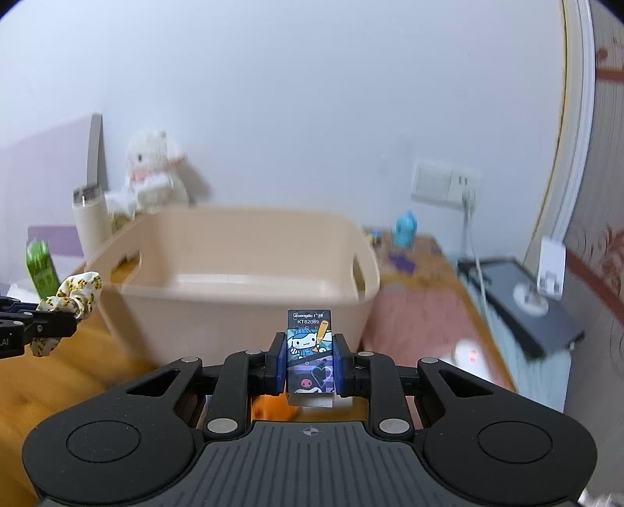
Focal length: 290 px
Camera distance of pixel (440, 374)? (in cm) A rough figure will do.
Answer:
8 centimeters
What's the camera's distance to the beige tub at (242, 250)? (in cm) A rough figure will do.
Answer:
41 centimeters
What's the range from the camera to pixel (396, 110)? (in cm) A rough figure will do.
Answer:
52 centimeters
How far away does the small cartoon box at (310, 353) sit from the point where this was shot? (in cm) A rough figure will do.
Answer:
12 centimeters
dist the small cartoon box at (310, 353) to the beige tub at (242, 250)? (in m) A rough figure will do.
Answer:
0.32 meters
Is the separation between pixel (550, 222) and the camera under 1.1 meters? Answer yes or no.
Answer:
Yes
